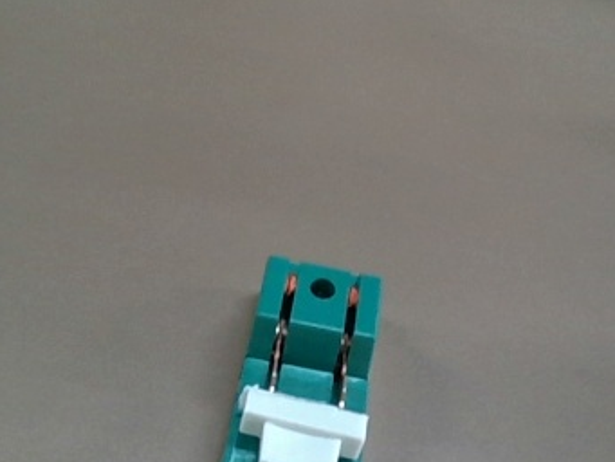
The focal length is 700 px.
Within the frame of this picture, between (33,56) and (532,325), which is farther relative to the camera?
(33,56)

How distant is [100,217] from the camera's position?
0.989ft

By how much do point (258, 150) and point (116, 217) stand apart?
79mm

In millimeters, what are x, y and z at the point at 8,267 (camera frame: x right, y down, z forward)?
(-118, 15, 277)

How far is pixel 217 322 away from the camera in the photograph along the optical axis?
0.900ft

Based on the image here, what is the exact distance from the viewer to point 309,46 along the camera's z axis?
41.2 centimetres

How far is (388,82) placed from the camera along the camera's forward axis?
0.401 m

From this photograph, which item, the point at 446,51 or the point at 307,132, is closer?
the point at 307,132

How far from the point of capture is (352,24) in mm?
433

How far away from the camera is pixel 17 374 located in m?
0.247

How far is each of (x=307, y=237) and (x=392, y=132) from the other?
91 mm

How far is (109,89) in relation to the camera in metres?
0.358

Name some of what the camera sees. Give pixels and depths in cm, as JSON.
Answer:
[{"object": "load switch", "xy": [294, 432], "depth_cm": 19.9}]

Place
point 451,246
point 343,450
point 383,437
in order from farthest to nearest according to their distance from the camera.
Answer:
point 451,246 → point 383,437 → point 343,450

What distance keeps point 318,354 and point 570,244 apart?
0.168 meters

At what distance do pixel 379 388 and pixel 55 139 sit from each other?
0.188 metres

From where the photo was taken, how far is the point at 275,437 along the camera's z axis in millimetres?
197

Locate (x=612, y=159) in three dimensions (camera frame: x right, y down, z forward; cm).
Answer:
(16.8, -3.9, 38.5)
